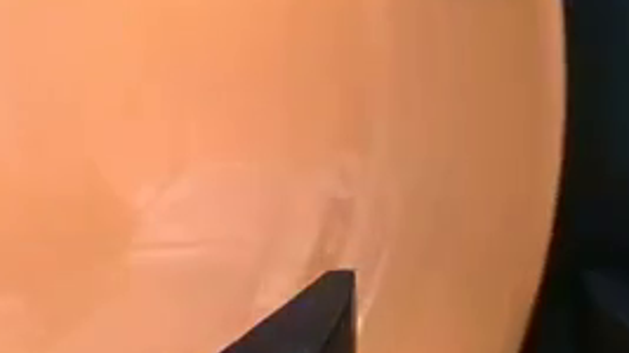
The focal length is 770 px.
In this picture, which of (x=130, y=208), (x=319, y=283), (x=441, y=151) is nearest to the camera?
(x=319, y=283)

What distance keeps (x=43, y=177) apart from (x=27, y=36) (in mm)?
29

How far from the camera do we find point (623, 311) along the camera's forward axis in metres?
0.09

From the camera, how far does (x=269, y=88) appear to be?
0.474 ft

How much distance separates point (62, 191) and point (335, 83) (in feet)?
0.20

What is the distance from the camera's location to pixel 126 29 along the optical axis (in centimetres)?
15.5

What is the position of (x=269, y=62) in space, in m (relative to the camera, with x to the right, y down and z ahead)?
(-0.008, -0.021, 0.144)

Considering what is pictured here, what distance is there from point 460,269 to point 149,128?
2.70 inches

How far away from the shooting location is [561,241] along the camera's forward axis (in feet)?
0.45

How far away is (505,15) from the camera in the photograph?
11.8 cm

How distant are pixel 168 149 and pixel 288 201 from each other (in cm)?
2.7

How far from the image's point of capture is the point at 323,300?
0.300ft

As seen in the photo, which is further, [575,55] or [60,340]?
[60,340]

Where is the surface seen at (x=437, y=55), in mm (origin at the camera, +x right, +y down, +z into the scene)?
(21, -20, 127)

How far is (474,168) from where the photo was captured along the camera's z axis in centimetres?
12.1

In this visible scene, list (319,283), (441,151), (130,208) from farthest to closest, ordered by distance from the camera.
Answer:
(130,208) > (441,151) > (319,283)

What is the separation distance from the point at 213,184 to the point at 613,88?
76 mm

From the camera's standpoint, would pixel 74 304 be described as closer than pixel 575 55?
No

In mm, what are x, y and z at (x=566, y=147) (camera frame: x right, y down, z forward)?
(46, -5, 135)

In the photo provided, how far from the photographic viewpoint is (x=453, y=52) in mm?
125

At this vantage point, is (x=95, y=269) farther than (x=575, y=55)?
Yes

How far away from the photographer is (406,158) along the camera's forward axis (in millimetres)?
132

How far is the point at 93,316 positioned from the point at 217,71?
5.6 cm
